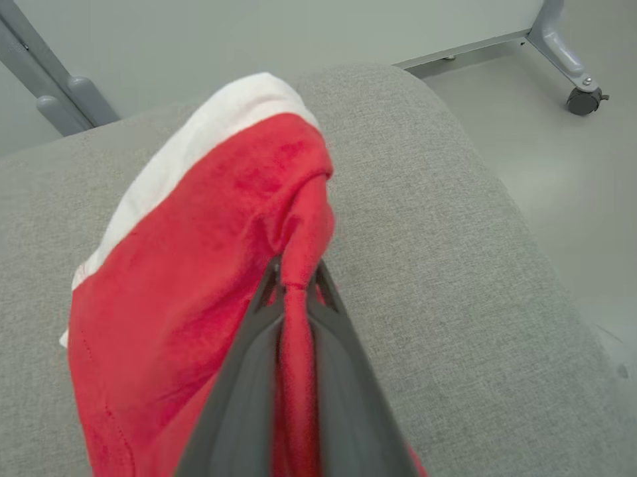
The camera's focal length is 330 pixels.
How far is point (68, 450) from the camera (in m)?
0.156
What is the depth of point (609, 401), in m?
0.147
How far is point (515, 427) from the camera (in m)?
0.145
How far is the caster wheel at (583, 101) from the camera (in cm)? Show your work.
Actual span ≈ 6.2 cm
Edge pixels: (567, 101), (600, 102)
Span in pixels = sqrt((600 - 567)^2 + (102 - 101)^2) = 33 px
Distance = focal length * actual span / span in pixels = 330 * 6.2 / 33 = 62.0 cm
